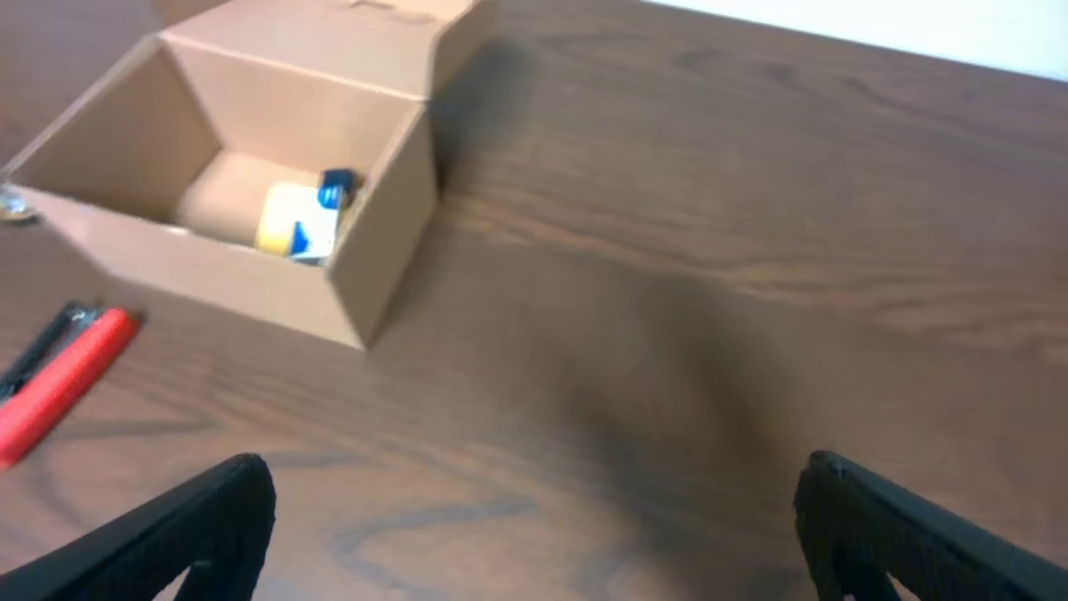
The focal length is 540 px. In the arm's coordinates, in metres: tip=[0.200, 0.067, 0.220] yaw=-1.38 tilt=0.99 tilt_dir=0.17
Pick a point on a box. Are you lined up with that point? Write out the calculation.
Box: pixel (272, 92)
Spot straight below the gripper: (509, 593)
Gap right in the image ≈ -0.174 m
Gap up in the image ≈ 0.295 m
Image right, in the arm's axes = (cos(yaw), sin(yaw)) = (cos(-1.38), sin(-1.38)) = (0.190, -0.982)
Image up, in the arm's axes = (-sin(yaw), cos(yaw)) = (0.982, 0.190)
Move = gap right · image right + gap up · image up = -0.174 · (0.190, -0.982) + 0.295 · (0.982, 0.190) = (0.257, 0.227) m
Target = tip + move = (0.200, 0.067) + (0.257, 0.227) = (0.457, 0.294) m
Distance to move = √(0.257² + 0.227²) = 0.343 m
Lined up (within 0.02 m)? 0.343 ≥ 0.02, so no
